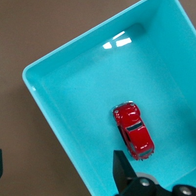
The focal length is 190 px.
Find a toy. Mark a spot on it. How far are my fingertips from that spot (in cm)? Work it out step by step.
Where the fingertips would meet: at (58, 154), depth ~ 16.4 cm
Toy: at (134, 131), depth ~ 32.1 cm
Forward = object depth - fingertip depth = 32.1 - 16.4 = 15.7 cm
Right of the fingertips ~ 11.8 cm
Down from the fingertips ~ 1.8 cm
Distance = sqrt(forward**2 + right**2 + down**2) = sqrt(15.7**2 + 11.8**2 + 1.8**2) = 19.7 cm
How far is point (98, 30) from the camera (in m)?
0.270
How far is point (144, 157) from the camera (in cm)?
33.9
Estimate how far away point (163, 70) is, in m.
0.359
